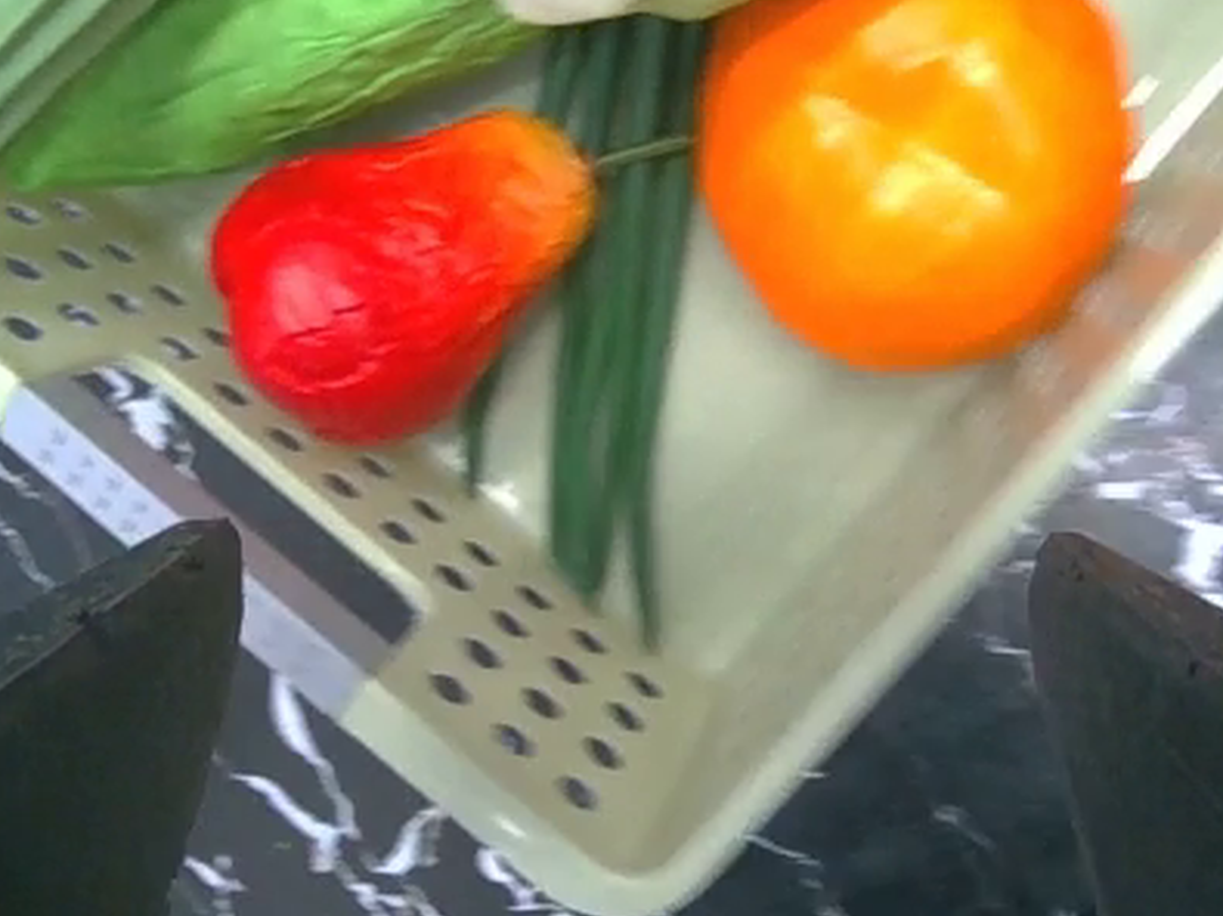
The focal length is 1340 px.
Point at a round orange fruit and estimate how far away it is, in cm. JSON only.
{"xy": [918, 119], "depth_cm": 21.6}
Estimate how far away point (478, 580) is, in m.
0.27
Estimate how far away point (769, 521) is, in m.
0.29
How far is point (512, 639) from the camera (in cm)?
26.2
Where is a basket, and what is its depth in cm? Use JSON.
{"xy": [605, 753], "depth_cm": 25.4}
